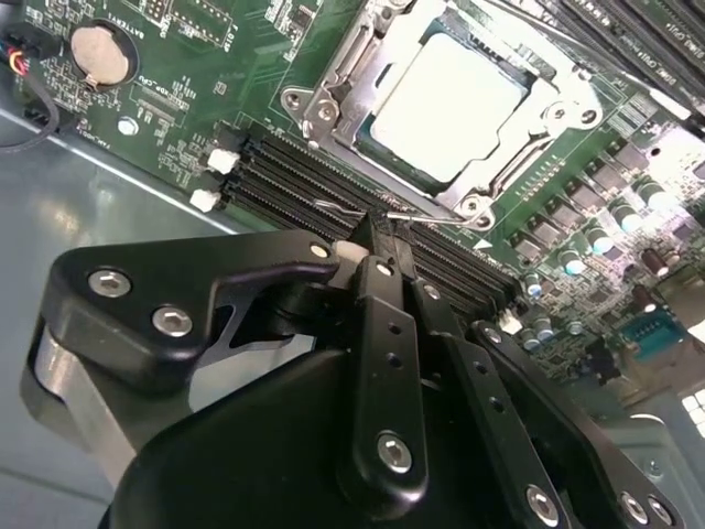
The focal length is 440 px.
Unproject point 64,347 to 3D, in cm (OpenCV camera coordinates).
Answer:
(-4.5, 1.3, 6.8)

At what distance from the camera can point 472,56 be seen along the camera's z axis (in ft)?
0.469

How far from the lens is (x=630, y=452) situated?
0.186m

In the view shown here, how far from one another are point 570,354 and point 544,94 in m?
0.149

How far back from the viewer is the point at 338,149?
0.560ft

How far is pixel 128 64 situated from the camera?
0.510 ft

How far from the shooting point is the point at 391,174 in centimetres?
17.5

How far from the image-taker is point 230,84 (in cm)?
16.3

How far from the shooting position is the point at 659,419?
19.9 centimetres

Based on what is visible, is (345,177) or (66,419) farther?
(345,177)

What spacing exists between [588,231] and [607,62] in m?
0.070

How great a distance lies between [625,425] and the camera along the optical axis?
0.649ft

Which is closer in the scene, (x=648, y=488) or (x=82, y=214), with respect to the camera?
(x=648, y=488)

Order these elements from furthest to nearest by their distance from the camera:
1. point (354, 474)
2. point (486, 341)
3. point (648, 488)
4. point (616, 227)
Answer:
point (616, 227), point (486, 341), point (648, 488), point (354, 474)

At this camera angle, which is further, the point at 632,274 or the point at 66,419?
the point at 632,274

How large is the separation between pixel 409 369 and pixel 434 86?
10.7 cm

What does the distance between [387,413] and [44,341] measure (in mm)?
57

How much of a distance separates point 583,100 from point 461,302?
104mm

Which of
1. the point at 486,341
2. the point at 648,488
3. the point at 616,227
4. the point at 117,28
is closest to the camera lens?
the point at 648,488

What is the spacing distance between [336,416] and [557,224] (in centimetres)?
15.1

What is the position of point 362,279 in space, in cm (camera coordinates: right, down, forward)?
(0.3, 0.4, 11.0)

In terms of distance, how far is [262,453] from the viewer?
0.061 metres

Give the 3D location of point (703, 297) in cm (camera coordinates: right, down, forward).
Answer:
(15.0, 1.5, 18.3)
